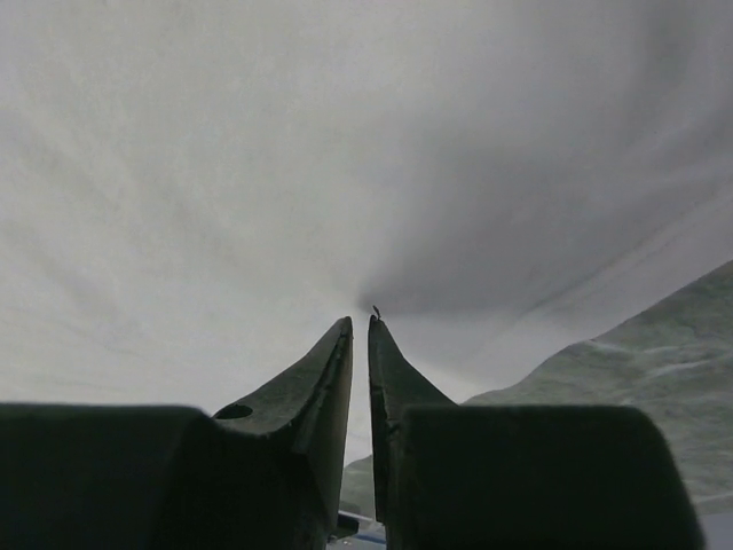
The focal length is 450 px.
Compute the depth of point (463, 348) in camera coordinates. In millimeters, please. 176 mm or so.
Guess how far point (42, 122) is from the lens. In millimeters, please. Estimated at 117 mm.
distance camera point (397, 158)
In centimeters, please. The camera is 12 cm from point (397, 158).
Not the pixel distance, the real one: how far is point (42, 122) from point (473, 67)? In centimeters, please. It comes to 11 cm.
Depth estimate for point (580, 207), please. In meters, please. I'd estimate 0.12 m.
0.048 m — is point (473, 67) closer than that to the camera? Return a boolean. false
